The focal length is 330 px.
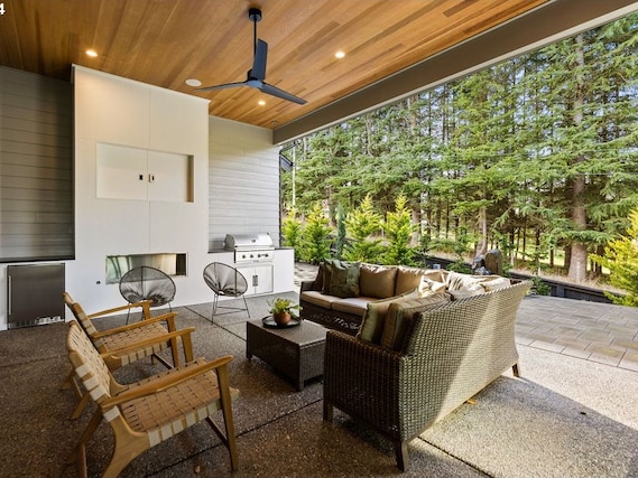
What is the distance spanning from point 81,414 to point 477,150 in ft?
30.4

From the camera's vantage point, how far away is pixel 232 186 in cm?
639

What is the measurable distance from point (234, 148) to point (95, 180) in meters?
2.64

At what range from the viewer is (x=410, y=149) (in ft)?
32.5

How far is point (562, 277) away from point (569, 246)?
2.35 ft

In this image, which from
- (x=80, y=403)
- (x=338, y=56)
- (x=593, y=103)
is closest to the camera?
(x=80, y=403)

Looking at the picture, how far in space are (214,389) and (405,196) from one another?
8.85 metres

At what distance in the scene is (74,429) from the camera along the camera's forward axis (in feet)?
6.48

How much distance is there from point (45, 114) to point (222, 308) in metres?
3.75

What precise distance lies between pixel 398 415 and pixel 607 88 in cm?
885

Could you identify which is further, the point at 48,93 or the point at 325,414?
the point at 48,93

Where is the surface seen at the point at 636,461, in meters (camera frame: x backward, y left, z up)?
(-1.79, -1.70, -1.19)

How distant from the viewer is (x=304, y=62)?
161 inches

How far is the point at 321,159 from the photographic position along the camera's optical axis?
12.7 meters

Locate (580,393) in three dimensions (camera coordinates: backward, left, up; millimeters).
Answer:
(-2538, -1984, -1177)

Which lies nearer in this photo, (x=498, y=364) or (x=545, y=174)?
(x=498, y=364)

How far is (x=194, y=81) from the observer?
4595mm

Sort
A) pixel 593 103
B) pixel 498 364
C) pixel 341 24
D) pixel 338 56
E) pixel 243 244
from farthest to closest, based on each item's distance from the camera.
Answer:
pixel 593 103
pixel 243 244
pixel 338 56
pixel 341 24
pixel 498 364

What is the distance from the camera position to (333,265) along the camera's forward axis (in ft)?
13.9

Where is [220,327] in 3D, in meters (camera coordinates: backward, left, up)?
(-4.12, 1.26, -1.12)

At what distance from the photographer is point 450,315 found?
186 centimetres

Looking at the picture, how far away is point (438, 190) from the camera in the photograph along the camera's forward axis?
9064 mm

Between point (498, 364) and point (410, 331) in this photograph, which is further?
point (498, 364)
